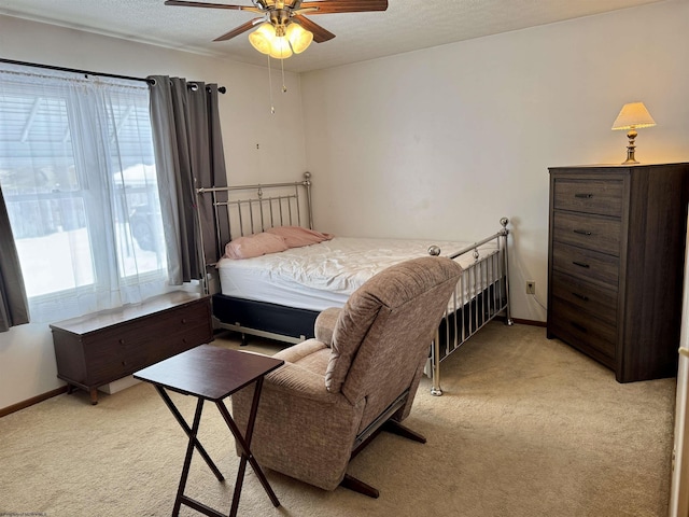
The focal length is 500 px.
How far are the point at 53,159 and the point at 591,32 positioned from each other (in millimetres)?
3783

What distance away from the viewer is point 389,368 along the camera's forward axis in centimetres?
207

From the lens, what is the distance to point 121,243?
11.7 ft

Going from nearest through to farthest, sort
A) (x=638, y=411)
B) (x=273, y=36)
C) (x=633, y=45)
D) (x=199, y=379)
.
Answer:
(x=199, y=379), (x=273, y=36), (x=638, y=411), (x=633, y=45)

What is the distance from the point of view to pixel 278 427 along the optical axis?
211 centimetres

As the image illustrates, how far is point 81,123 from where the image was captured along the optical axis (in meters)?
3.27

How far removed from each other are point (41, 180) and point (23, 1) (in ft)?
3.33

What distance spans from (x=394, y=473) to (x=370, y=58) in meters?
3.62

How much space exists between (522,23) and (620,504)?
321 cm

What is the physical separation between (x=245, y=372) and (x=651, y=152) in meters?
3.18

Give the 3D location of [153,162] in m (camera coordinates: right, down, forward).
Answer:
(-1.45, -0.73, 3.78)

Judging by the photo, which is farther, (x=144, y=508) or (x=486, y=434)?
(x=486, y=434)

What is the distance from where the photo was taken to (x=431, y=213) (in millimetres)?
4504

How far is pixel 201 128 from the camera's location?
4.02 m

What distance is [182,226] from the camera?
3.89 m

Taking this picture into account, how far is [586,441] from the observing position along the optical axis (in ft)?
8.00

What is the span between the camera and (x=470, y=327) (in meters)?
3.56

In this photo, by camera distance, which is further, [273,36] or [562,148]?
[562,148]

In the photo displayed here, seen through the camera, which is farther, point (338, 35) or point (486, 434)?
point (338, 35)

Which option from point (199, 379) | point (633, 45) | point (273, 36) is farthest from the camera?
point (633, 45)

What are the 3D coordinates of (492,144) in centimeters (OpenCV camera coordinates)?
(122, -94, 410)

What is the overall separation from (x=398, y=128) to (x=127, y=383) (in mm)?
3071

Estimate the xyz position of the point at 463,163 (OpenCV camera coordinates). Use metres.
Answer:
(1.02, -0.82, 4.26)
